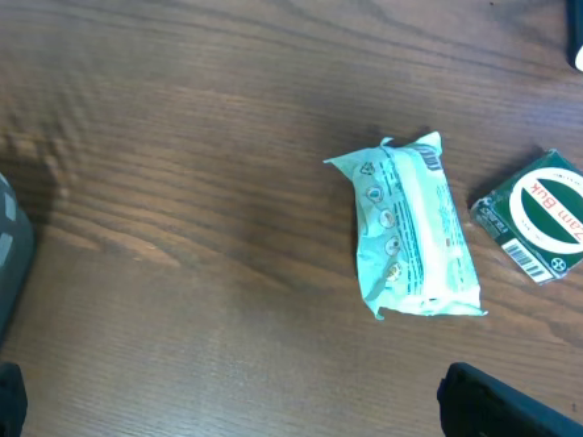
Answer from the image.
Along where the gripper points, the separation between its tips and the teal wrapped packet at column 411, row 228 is 16.2 cm.
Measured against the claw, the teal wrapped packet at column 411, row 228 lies right.
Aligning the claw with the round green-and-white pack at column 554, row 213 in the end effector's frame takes 20.0 cm to the right and 2.9 cm down.
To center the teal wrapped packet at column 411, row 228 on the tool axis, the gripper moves 10.9 cm to the right and 3.5 cm down.
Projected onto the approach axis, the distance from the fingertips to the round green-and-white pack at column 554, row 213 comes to 17.0 cm.
